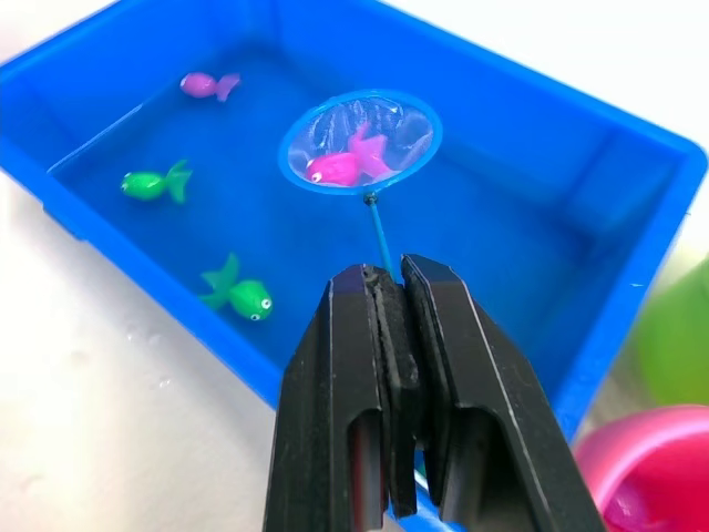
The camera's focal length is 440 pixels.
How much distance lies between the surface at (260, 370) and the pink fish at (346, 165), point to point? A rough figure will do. Somewhere around 100 millimeters.
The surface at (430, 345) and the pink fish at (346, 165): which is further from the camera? That would be the pink fish at (346, 165).
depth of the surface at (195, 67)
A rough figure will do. Approximately 304 millimeters.
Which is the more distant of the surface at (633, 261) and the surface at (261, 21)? Probably the surface at (261, 21).
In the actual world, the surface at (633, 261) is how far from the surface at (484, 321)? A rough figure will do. 134 millimeters or so.
